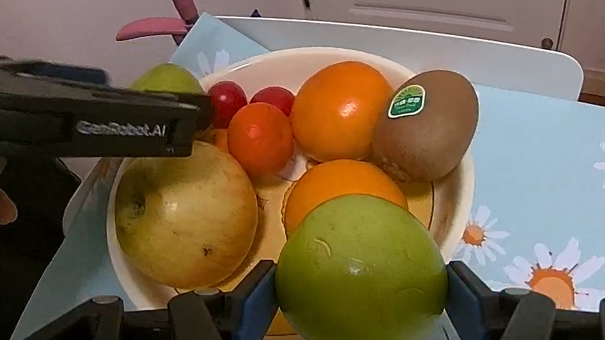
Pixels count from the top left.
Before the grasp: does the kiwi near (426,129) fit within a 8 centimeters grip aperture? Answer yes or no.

yes

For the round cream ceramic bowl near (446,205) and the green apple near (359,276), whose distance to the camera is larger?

the round cream ceramic bowl

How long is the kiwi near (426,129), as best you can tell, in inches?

2.4 inches

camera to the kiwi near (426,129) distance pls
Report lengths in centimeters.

20.8 centimeters

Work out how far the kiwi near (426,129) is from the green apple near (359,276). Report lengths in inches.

4.2 inches

